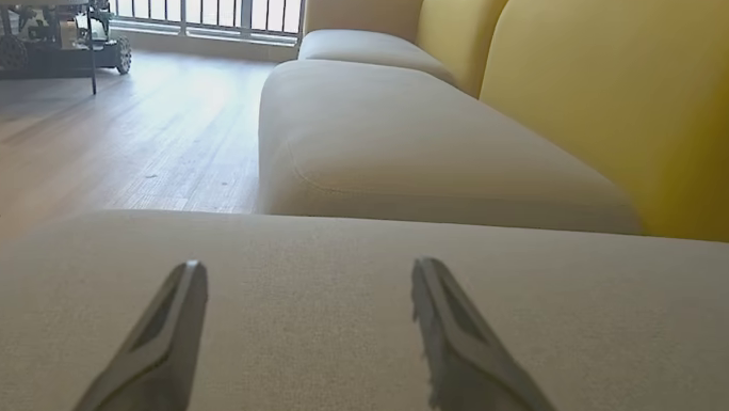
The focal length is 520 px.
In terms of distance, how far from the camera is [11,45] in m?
2.573

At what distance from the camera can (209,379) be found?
297 mm

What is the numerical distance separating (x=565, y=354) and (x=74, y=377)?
314mm

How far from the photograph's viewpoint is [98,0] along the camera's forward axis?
2.778 metres

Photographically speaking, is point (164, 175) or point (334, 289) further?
point (164, 175)

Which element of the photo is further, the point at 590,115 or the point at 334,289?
the point at 590,115

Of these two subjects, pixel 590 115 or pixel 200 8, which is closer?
pixel 590 115

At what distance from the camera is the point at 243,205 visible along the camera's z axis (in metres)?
1.501

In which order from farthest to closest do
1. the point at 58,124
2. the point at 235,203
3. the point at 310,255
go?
1. the point at 58,124
2. the point at 235,203
3. the point at 310,255

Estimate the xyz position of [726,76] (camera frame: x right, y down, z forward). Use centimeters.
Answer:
(51.1, -18.2, 79.2)

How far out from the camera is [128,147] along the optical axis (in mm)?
1818

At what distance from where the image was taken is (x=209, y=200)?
4.920 ft

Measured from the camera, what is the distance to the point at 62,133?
6.129ft

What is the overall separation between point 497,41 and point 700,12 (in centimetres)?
90.9

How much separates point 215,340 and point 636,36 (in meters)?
0.982

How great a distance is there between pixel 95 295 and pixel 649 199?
2.809 ft

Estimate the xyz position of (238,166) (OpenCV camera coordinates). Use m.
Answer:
(-0.444, -0.139, 1.807)

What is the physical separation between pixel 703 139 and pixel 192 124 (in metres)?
1.876

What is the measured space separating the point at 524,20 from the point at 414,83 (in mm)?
371

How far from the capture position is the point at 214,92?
2785mm

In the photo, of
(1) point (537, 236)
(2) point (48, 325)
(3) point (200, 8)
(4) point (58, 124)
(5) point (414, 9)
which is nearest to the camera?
(2) point (48, 325)

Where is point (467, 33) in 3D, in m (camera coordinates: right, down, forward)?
(0.378, -0.640, 2.029)

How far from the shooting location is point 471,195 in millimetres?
786
